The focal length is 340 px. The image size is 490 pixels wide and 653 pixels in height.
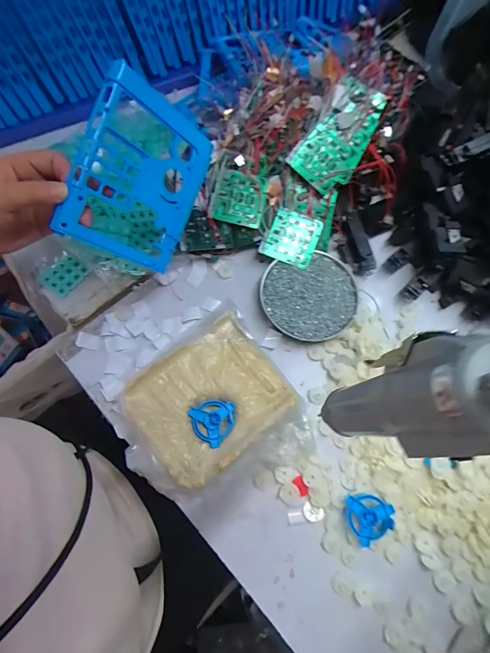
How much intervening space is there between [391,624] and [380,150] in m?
0.581

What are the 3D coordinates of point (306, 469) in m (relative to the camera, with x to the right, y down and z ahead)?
(0.076, 0.177, 0.424)

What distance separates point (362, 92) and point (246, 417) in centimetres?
46.2

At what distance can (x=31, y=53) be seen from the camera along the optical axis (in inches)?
19.08

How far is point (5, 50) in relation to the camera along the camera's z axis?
465 millimetres

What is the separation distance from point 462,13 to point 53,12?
0.565 metres

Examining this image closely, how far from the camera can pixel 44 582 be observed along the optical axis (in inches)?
8.66

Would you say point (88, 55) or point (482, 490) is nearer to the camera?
point (482, 490)

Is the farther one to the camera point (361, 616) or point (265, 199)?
point (265, 199)

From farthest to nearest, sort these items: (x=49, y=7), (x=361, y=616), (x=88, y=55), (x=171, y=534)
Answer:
(x=171, y=534)
(x=88, y=55)
(x=49, y=7)
(x=361, y=616)

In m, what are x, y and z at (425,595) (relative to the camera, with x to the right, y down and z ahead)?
(0.206, 0.306, 0.392)

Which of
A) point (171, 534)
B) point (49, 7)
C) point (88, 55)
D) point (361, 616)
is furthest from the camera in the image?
point (171, 534)

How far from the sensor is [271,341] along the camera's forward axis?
47.8 centimetres

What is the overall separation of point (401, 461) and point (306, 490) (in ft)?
0.399

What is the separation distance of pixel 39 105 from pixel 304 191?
0.443 metres

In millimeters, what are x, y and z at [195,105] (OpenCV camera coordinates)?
(-85, -383, 597)

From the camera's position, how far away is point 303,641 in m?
0.371

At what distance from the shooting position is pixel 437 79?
531 millimetres

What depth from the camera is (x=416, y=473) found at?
1.369ft

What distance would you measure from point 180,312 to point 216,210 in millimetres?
153

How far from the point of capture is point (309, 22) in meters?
0.578

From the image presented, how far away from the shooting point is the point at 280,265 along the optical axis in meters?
0.497

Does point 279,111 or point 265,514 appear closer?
point 265,514
